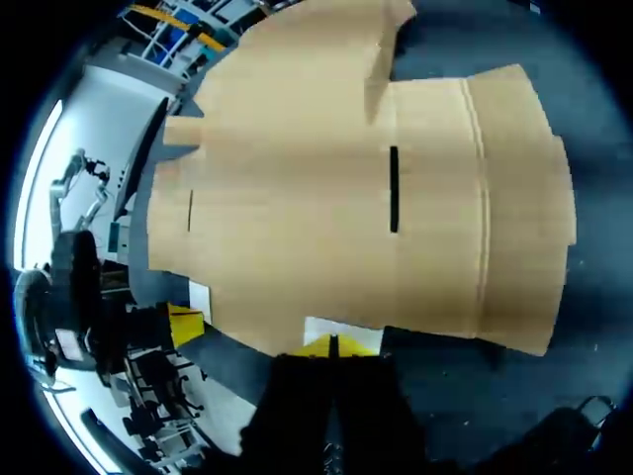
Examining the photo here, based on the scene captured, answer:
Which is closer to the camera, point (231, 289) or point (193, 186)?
point (231, 289)

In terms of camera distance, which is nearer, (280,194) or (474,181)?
(474,181)

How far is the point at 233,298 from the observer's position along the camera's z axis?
0.467 ft

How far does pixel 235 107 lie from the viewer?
17.3 cm

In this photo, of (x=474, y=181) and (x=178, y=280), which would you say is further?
(x=178, y=280)

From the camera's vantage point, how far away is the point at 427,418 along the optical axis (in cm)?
8.1

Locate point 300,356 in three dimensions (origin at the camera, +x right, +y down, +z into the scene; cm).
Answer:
(-1.3, 4.3, 8.0)

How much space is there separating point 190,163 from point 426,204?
10.66 inches

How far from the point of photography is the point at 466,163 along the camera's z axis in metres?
0.082

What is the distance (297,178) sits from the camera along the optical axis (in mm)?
126

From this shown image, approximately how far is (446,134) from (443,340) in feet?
0.356

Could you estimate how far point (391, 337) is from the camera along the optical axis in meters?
0.095

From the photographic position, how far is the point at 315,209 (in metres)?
0.118

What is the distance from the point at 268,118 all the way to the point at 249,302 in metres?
0.152

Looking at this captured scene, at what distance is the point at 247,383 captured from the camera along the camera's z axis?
138mm

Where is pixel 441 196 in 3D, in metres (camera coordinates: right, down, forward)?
(0.054, -0.028, 0.088)

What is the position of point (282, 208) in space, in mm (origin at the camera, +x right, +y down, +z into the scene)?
(-31, -30, 129)

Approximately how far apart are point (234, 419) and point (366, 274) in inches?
80.65

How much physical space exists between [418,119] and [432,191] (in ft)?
0.156

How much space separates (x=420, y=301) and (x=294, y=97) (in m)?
0.177

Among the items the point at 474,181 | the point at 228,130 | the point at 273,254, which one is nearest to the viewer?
the point at 474,181

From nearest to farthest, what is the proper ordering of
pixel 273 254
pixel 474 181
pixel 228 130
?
pixel 474 181
pixel 273 254
pixel 228 130

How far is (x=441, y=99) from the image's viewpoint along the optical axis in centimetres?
8.7
